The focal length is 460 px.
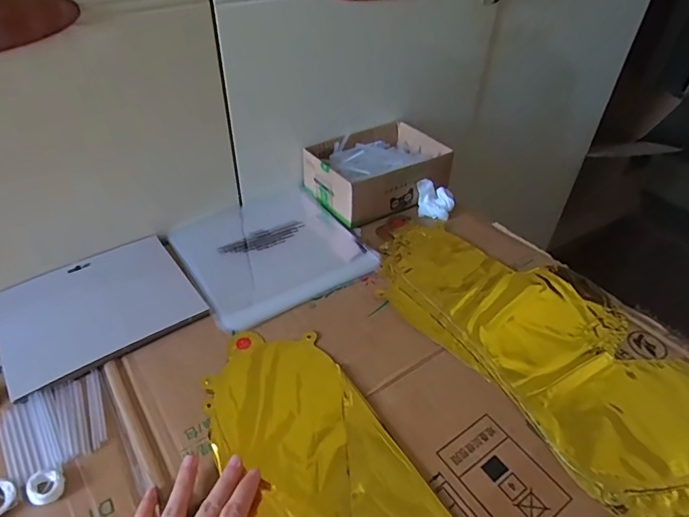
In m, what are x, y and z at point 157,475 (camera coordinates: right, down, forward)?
(-0.154, 0.178, 0.372)

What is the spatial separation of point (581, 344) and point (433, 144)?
1.180 feet

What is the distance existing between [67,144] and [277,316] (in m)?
0.33

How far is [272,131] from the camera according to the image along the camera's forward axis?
70.6 cm

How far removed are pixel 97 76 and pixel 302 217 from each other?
326mm

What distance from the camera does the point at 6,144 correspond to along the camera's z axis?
510mm

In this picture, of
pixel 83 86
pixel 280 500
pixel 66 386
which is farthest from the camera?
pixel 83 86

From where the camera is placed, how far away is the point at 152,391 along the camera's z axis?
430 mm

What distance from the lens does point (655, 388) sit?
0.46m

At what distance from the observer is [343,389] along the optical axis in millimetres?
437

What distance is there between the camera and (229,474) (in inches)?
14.00

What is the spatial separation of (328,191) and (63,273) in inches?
13.71

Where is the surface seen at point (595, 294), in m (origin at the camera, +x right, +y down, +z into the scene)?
(0.308, 0.044, 0.569)

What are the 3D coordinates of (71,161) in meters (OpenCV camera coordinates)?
(-0.332, -0.117, 0.551)

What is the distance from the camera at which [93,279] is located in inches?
21.99

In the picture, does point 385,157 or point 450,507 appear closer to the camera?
point 450,507

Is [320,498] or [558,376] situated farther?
[558,376]

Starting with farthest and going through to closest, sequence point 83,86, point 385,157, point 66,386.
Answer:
point 385,157 > point 83,86 > point 66,386

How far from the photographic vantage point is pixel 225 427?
1.306ft

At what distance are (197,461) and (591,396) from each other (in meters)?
0.37

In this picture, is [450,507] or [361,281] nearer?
[450,507]

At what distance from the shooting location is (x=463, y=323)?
49.8 centimetres
